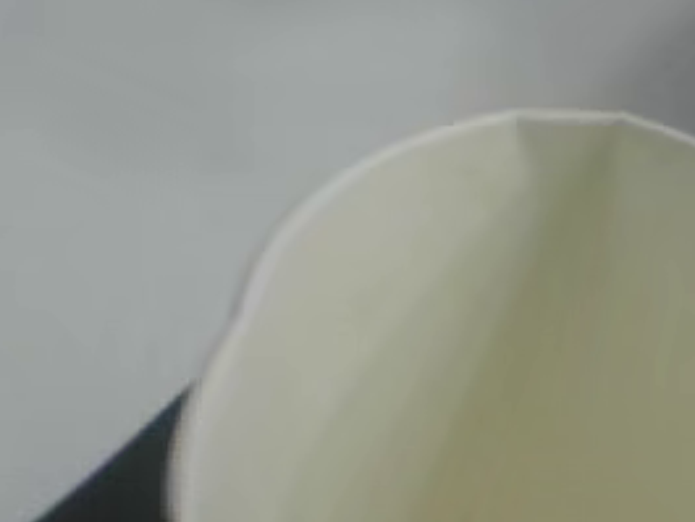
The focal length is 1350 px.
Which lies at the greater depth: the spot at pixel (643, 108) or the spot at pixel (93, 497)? That's the spot at pixel (643, 108).
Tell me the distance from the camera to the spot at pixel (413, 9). Approximately 33.3 centimeters.
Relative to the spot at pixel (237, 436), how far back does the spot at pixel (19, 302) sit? It's 19.8 centimeters farther away.
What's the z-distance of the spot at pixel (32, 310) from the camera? Its depth is about 30.6 centimeters.
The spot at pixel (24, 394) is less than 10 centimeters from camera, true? No.
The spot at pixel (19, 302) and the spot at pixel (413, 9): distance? They're about 11.3 centimeters apart.
